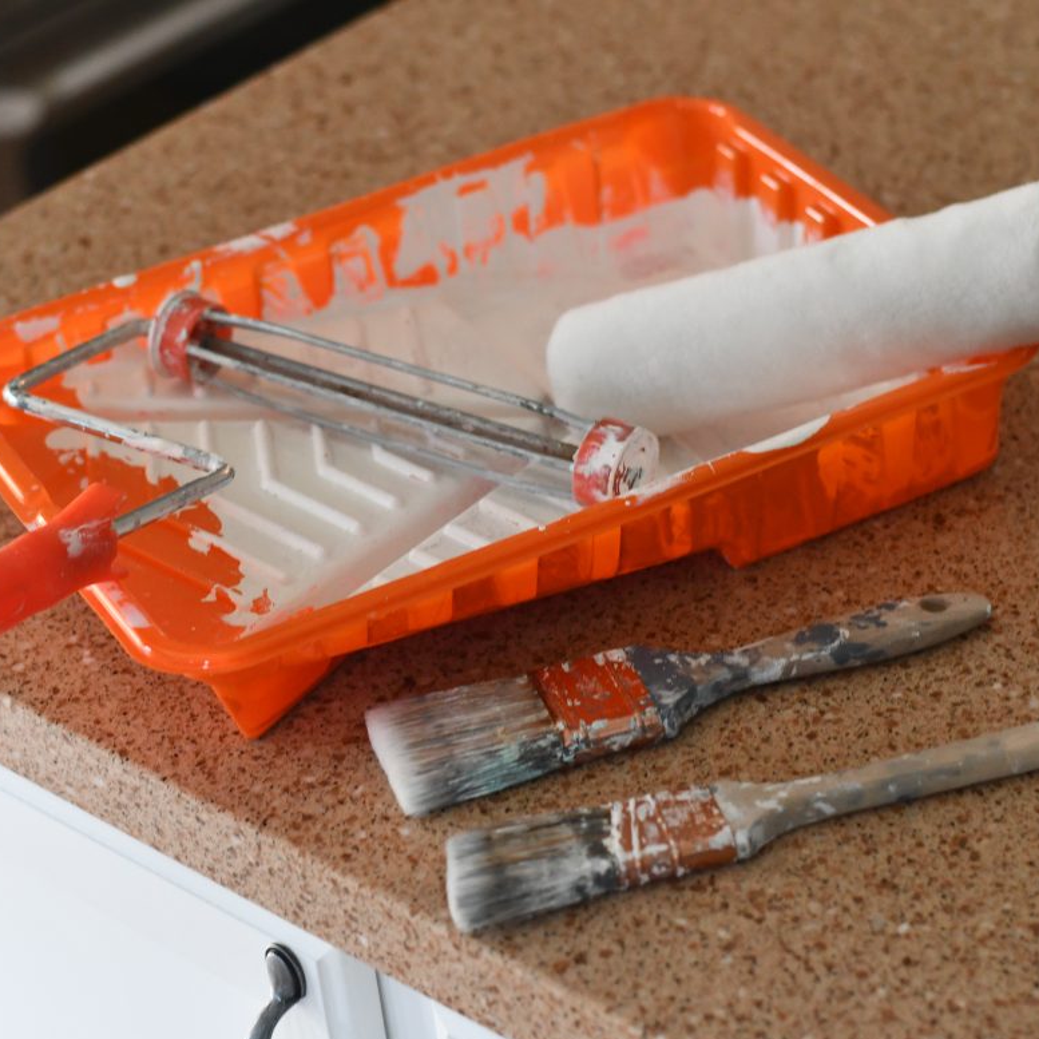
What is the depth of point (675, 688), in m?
1.357
